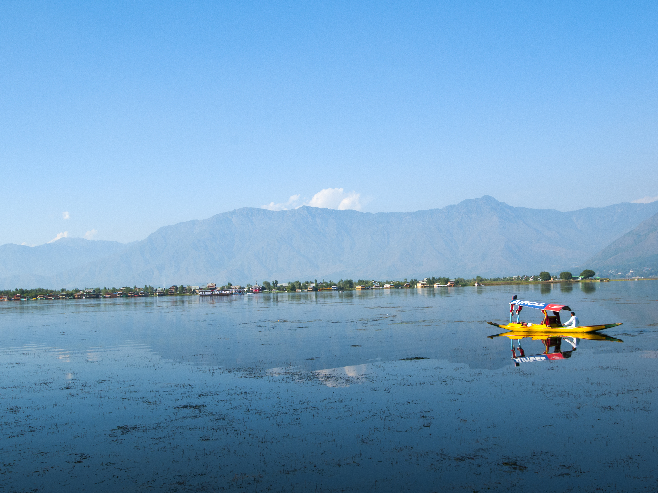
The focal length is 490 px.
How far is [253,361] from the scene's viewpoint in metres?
33.9

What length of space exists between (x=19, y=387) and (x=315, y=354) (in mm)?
18181

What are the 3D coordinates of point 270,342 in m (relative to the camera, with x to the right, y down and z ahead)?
(-5.20, 8.61, 43.66)

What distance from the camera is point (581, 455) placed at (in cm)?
1499

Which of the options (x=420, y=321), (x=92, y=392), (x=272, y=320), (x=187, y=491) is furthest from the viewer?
(x=272, y=320)

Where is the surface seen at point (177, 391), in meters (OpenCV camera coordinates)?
(-7.75, 7.49, 25.38)

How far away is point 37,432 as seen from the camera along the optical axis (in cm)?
1935

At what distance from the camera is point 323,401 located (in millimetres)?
22173

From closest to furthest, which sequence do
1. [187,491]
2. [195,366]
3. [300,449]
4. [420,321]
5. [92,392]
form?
[187,491], [300,449], [92,392], [195,366], [420,321]

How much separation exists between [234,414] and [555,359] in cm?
2012

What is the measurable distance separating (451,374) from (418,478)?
1349cm

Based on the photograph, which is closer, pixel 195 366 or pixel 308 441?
pixel 308 441

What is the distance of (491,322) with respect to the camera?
48601 millimetres

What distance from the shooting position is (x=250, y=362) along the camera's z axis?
3354cm

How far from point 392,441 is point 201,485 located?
21.1 feet

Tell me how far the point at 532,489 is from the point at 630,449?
472 cm

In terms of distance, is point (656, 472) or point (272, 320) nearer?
point (656, 472)

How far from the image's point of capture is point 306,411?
20.7 meters

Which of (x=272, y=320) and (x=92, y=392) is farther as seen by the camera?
(x=272, y=320)

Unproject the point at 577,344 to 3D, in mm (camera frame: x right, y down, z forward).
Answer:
(18443, 7301, 36025)

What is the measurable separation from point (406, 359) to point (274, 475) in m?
18.8

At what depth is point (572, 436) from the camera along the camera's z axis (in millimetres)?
16574

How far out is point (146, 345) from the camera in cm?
4563
